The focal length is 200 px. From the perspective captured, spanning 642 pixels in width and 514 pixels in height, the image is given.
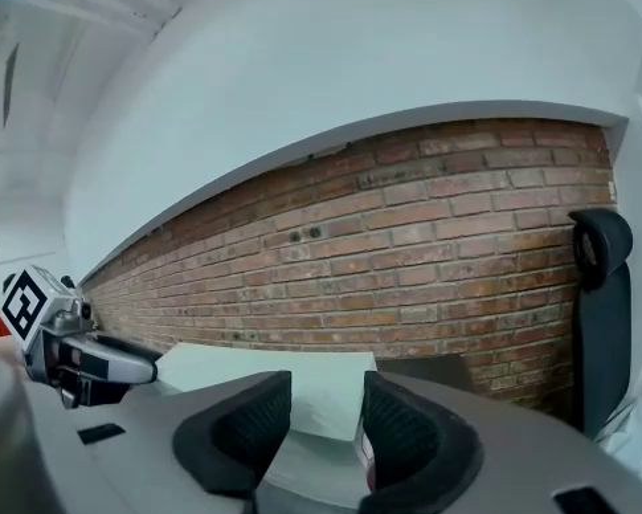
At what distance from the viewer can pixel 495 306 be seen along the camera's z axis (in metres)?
0.450

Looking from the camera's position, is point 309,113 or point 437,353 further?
point 437,353

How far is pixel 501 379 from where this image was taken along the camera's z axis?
0.447 m

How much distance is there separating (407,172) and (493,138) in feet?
0.915

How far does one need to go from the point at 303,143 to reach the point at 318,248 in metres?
0.303

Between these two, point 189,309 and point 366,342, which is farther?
point 189,309

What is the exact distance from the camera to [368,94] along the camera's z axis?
0.388 m

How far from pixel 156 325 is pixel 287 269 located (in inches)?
45.21

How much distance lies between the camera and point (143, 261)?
104.0 cm

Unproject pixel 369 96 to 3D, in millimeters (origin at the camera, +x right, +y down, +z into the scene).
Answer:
(109, -375, 387)

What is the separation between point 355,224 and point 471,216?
1.079ft

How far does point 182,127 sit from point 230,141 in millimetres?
310

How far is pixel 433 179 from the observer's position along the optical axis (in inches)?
18.97

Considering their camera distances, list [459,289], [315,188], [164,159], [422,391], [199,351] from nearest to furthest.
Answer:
1. [422,391]
2. [199,351]
3. [459,289]
4. [315,188]
5. [164,159]

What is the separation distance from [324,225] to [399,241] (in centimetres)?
22.4

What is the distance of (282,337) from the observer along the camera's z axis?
0.713m

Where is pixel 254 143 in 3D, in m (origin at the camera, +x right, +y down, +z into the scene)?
(-0.184, -0.315, 0.505)

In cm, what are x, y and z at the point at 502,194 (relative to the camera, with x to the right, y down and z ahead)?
(49.1, -18.0, 41.6)

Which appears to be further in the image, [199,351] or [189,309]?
[189,309]

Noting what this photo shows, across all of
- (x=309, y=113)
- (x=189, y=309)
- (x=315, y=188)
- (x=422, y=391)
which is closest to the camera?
(x=422, y=391)

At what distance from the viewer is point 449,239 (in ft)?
1.593

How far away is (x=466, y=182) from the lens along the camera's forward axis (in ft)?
1.477

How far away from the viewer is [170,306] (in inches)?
38.41
